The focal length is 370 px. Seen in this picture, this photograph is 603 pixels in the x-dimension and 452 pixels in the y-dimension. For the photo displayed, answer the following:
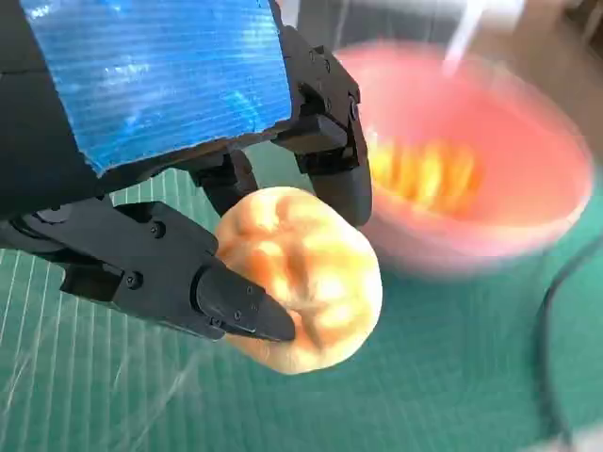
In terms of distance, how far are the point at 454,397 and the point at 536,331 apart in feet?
0.331

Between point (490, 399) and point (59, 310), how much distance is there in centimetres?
29.2

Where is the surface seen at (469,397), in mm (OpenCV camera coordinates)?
(115, 115, 248)

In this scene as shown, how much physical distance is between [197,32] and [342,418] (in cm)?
22.6

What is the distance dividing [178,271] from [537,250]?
365 mm

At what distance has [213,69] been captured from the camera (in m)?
0.064

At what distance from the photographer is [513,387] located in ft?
0.846

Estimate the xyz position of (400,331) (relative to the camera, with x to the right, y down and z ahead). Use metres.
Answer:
(0.074, 0.076, 0.270)

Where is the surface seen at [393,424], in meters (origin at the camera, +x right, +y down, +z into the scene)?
(0.058, 0.122, 0.229)

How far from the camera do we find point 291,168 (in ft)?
1.192

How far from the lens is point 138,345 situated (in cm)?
23.2

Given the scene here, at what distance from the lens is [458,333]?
10.92 inches

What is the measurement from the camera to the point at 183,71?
6.0 cm

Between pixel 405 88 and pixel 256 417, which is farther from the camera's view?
pixel 405 88

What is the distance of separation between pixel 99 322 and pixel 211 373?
0.080 metres

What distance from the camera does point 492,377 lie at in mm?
260

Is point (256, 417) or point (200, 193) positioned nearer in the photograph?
point (256, 417)

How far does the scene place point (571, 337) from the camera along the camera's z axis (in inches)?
11.55

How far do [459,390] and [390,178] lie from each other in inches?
6.21

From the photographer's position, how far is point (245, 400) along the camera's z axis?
0.223 m

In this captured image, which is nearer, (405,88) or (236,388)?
(236,388)
